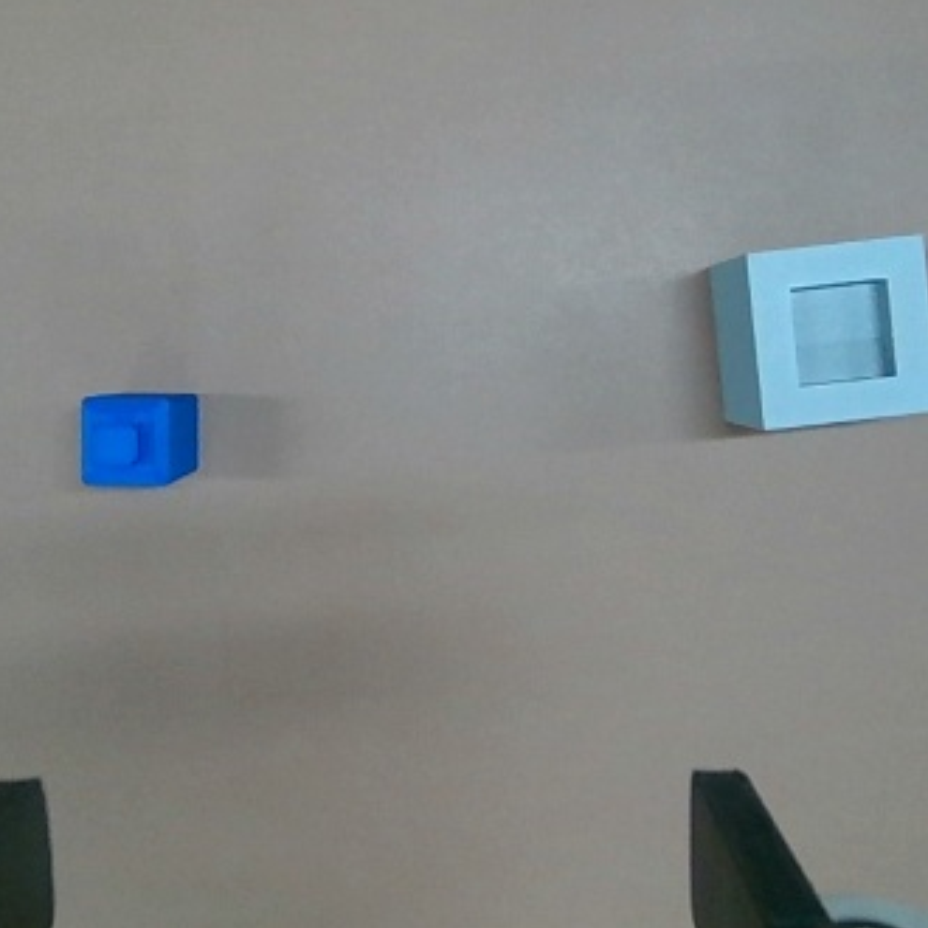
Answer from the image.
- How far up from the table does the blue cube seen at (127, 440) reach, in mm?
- 73 millimeters.
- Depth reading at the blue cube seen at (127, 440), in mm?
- 553 millimeters.
